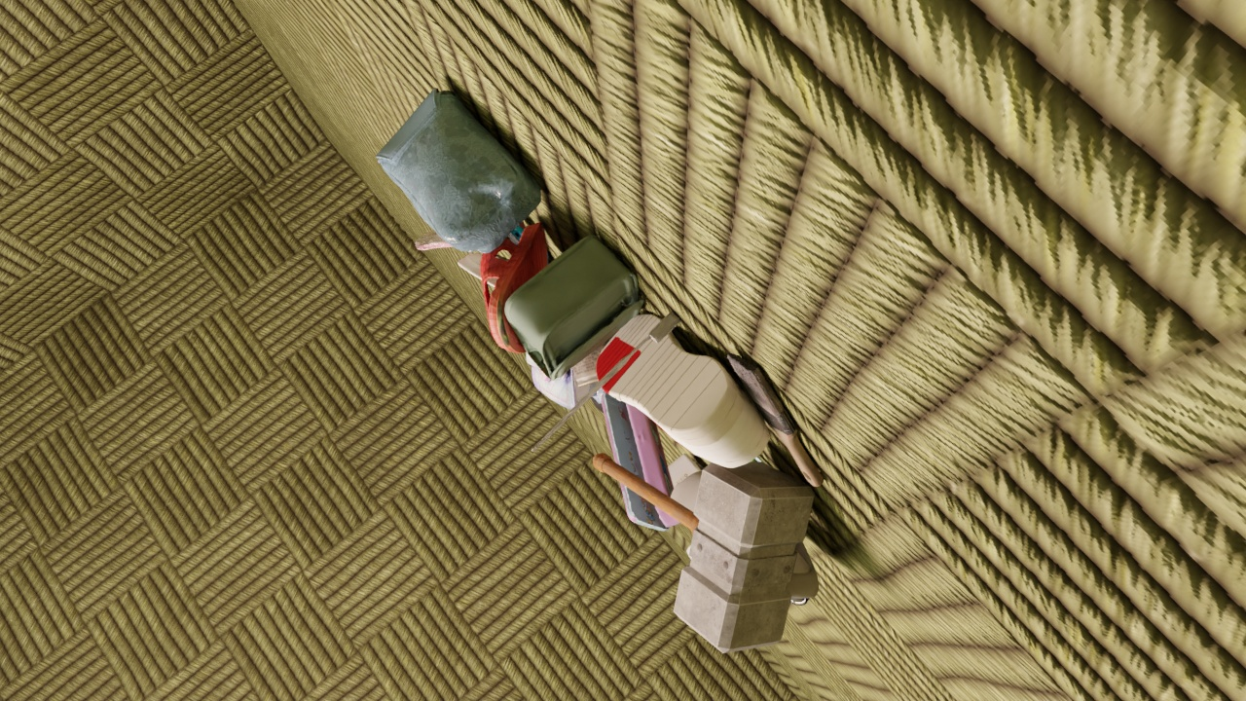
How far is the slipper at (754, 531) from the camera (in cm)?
101.7
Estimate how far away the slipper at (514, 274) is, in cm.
97.6
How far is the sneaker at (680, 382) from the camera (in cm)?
85.8
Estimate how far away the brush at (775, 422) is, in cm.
75.6
